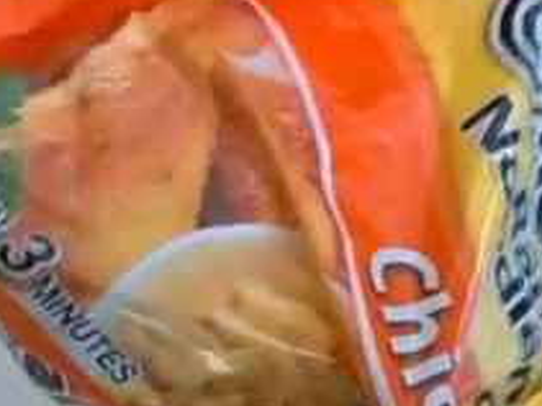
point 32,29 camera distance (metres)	0.11
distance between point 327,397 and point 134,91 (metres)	0.05
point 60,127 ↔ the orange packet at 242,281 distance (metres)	0.03
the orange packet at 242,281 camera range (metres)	0.11
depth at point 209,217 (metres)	0.11
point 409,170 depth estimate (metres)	0.11
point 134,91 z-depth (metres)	0.11
